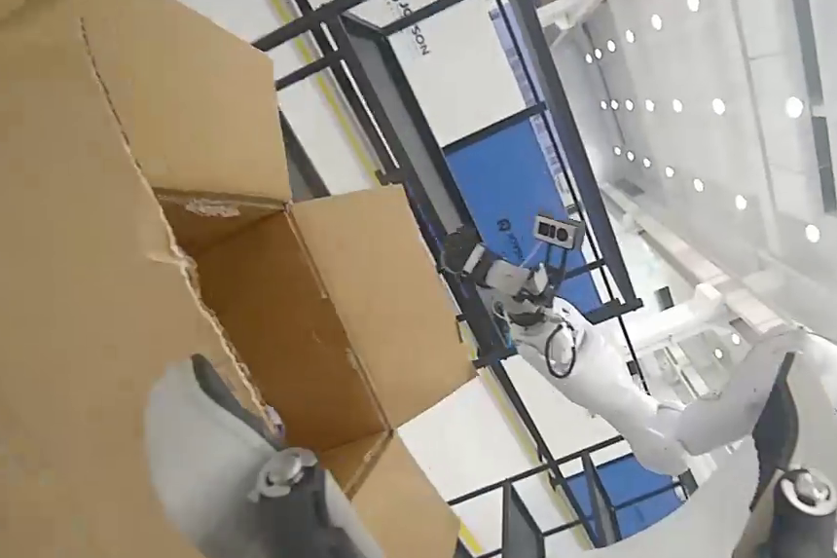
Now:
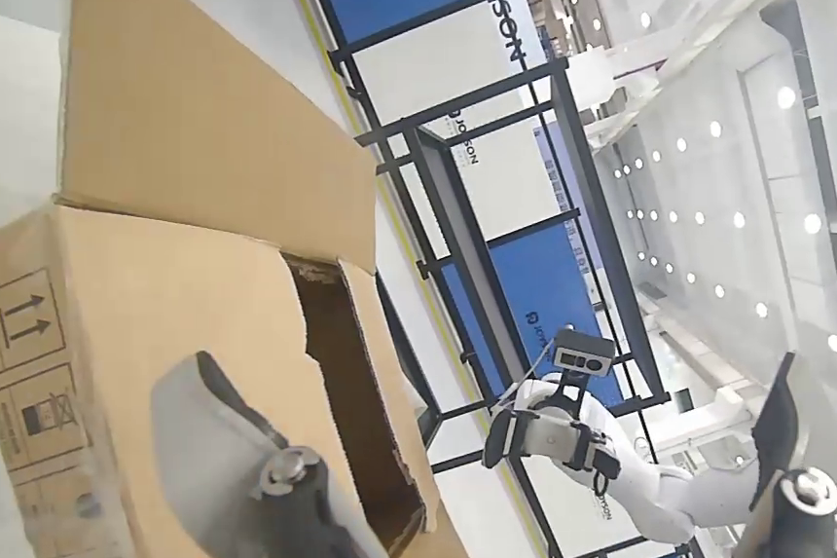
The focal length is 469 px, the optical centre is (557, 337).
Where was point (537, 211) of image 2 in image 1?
[500, 108]
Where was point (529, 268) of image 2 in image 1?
[497, 171]
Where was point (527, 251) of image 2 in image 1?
[494, 153]
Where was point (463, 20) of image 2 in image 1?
out of view
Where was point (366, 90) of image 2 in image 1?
out of view
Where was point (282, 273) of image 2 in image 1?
[152, 212]
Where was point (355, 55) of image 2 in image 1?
out of view
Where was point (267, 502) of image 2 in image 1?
on the gripper
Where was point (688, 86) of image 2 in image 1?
out of view
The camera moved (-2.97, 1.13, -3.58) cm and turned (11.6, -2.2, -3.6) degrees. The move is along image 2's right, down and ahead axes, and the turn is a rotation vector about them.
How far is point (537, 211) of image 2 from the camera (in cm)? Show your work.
Match in image 1: (500, 108)
Lens distortion: small
Without the rotation = (500, 108) rotated by (-11.6, 2.2, 3.6) degrees = (532, 215)
Parallax in x = 532 − 537 = -5 px, too small to triangulate
Depth ≈ 306.1 cm
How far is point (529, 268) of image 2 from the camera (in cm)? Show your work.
Match in image 1: (497, 171)
Lens distortion: small
Without the rotation = (497, 171) rotated by (-11.6, 2.2, 3.6) degrees = (525, 270)
Parallax in x = 525 − 529 = -4 px, too small to triangulate
Depth ≈ 311.0 cm
